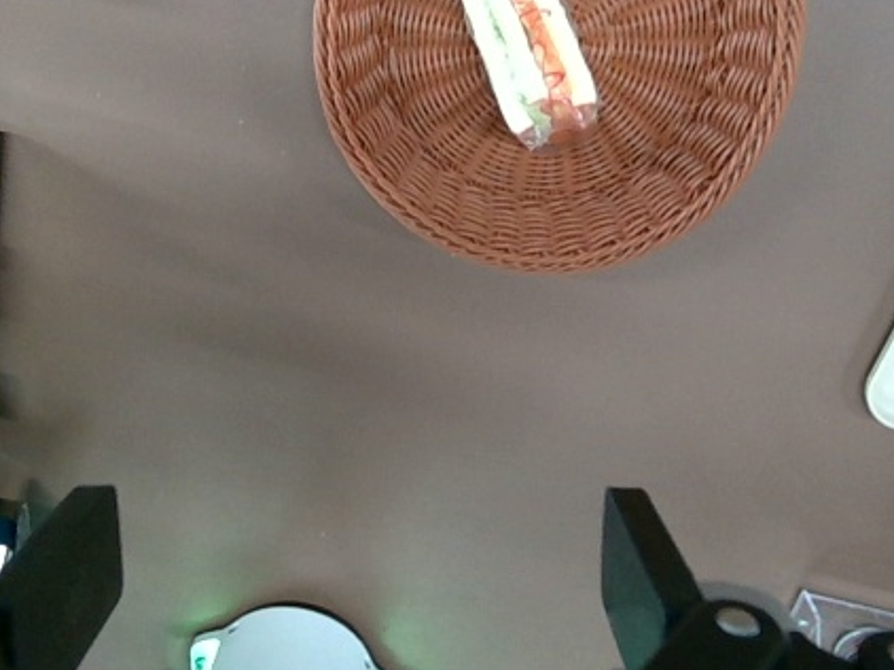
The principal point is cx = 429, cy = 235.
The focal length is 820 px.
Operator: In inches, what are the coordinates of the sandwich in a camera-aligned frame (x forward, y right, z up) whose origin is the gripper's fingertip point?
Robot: (11.6, 2.5, 6.6)
